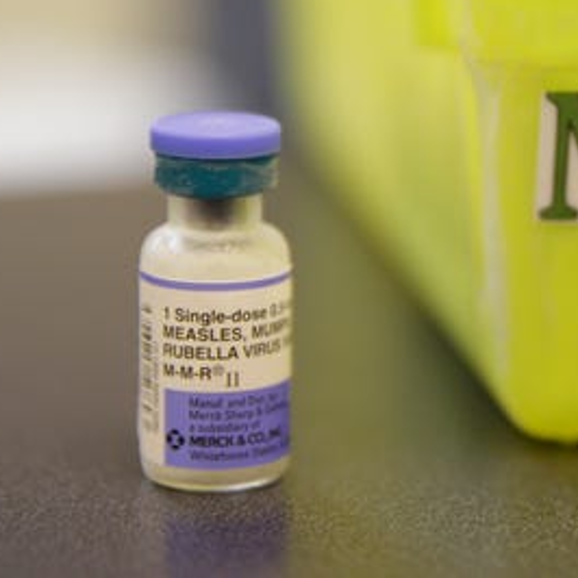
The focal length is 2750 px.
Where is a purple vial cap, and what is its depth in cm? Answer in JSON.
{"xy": [216, 135], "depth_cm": 31.2}
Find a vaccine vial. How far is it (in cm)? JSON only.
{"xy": [214, 311], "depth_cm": 31.2}
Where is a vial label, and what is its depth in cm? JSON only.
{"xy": [214, 372], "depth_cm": 31.2}
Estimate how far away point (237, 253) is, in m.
0.316
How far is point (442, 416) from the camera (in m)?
0.347
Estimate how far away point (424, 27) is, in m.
0.331
